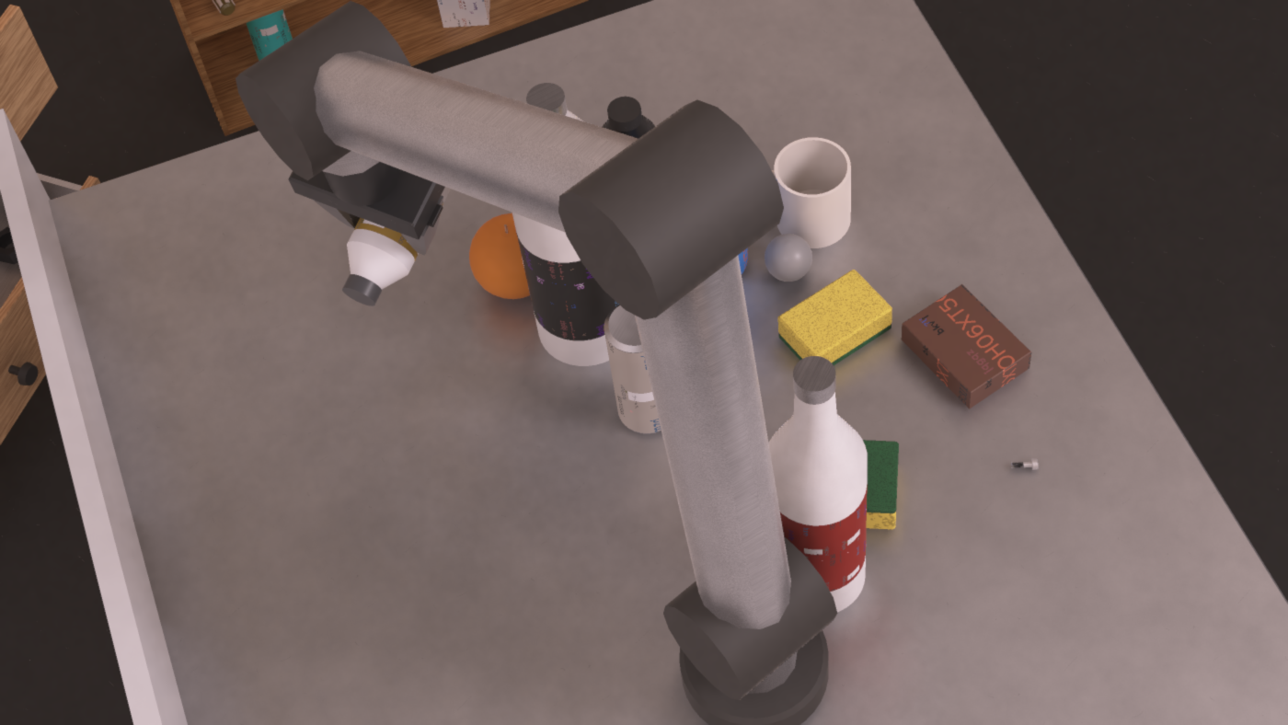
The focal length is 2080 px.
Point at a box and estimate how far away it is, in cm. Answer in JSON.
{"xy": [966, 346], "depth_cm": 179.1}
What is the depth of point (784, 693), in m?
1.62
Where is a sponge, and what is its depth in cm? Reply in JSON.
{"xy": [835, 319], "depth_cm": 181.2}
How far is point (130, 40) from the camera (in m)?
2.96
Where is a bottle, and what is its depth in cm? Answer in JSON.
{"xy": [822, 482], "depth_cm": 152.7}
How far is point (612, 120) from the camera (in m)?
1.84
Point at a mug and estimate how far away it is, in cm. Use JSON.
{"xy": [814, 190], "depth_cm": 192.6}
